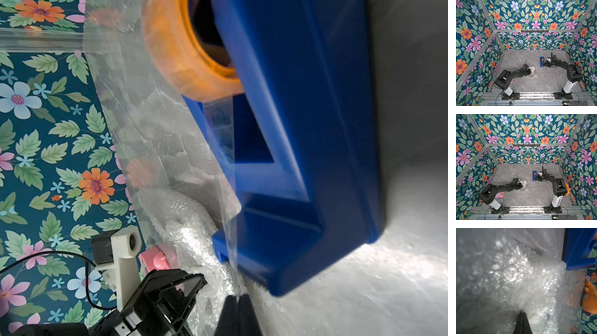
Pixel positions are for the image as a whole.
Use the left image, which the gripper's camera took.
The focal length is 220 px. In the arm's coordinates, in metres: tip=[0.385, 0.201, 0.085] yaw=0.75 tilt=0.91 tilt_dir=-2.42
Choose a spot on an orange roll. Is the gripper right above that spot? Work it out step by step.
Orange roll: at (179, 57)
Spot straight below the gripper: (323, 238)
Gap right in the picture ~ -0.019 m
Gap up in the picture ~ 0.091 m
Picture right, in the arm's axes = (cos(yaw), sin(yaw)) = (cos(0.75), sin(0.75)) = (0.732, 0.682)
Picture up, in the arm's axes = (-sin(yaw), cos(yaw)) = (-0.682, 0.732)
Move = gap right * picture right + gap up * picture up = -0.019 * (0.732, 0.682) + 0.091 * (-0.682, 0.732) = (-0.076, 0.054) m
Goal = tip + move = (0.385, 0.201) + (-0.076, 0.054) = (0.309, 0.255) m
Length of the move = sqrt((-0.076)**2 + 0.054**2) = 0.093 m
Lined up (within 0.02 m)? 0.093 >= 0.02, so no
